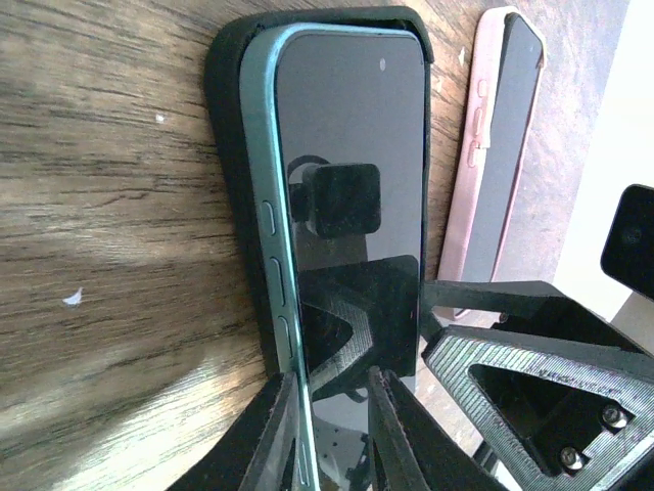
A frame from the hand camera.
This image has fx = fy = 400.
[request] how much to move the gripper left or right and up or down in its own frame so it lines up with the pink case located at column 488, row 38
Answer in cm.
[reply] Right by 6.7 cm, up by 8.2 cm.
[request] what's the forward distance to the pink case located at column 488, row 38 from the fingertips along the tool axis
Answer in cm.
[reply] 12.2 cm.
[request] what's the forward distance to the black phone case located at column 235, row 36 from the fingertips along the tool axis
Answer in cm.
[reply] 1.4 cm.
